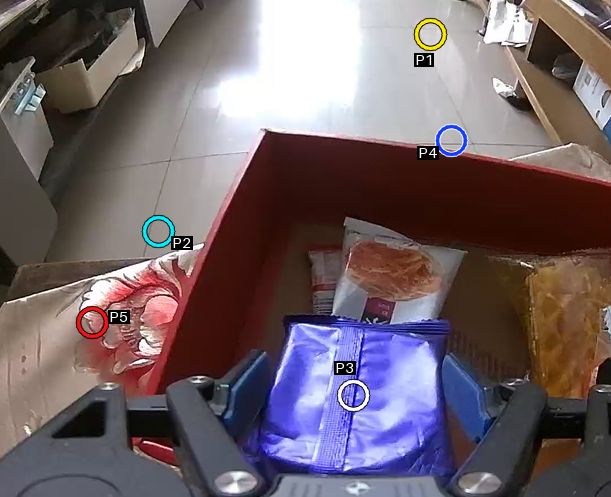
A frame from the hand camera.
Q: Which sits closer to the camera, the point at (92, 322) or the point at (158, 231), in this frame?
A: point at (92, 322)
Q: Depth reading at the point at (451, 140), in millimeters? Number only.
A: 735
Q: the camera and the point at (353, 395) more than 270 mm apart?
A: No
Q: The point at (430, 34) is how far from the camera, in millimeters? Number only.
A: 1046
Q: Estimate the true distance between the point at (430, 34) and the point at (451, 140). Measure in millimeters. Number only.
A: 521
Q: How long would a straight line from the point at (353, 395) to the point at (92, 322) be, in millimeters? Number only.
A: 189
